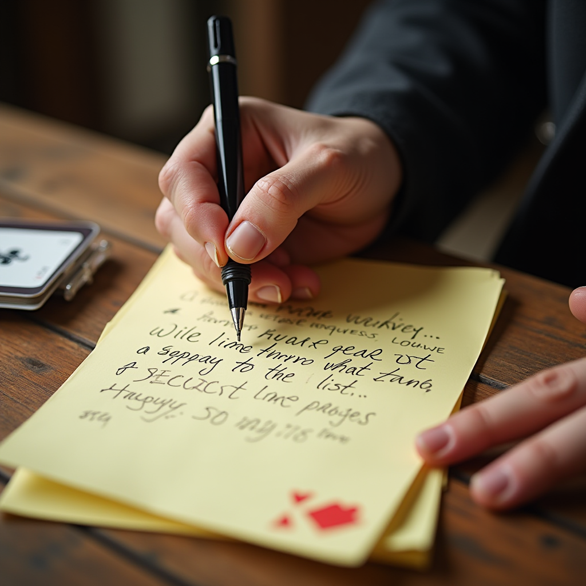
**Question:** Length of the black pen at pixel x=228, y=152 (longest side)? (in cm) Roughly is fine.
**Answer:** 13 centimeters

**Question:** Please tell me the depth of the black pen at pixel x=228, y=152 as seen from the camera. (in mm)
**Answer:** 377 millimeters

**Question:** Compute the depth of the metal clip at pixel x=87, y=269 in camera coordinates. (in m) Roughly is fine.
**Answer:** 0.39 meters

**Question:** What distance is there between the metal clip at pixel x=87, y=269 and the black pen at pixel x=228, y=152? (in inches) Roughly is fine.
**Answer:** 3 inches

